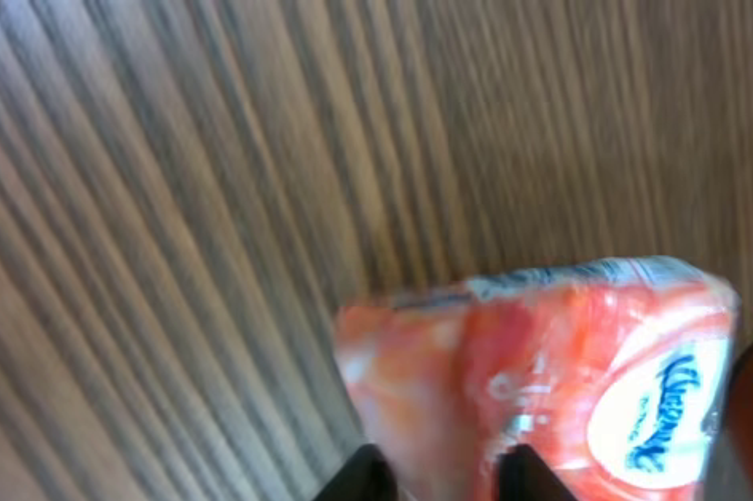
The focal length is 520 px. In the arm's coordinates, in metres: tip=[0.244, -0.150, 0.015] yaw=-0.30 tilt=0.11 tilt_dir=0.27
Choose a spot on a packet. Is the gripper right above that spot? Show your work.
Packet: at (563, 359)
Where the gripper would land: (444, 471)
Error right in the image ~ 0.021 m
Error up in the image ~ 0.021 m
Image right, in the arm's axes = (cos(yaw), sin(yaw)) = (cos(-0.30), sin(-0.30)) = (0.955, -0.296)
Image up, in the arm's axes = (-sin(yaw), cos(yaw)) = (0.296, 0.955)
Move = error right * image right + error up * image up = 0.021 * (0.955, -0.296) + 0.021 * (0.296, 0.955) = (0.026, 0.014) m
New position = tip + move = (0.244, -0.150) + (0.026, 0.014) = (0.270, -0.136) m
Length of the move = sqrt(0.026**2 + 0.014**2) = 0.030 m
Lined up (within 0.02 m)? 0.030 >= 0.02, so no
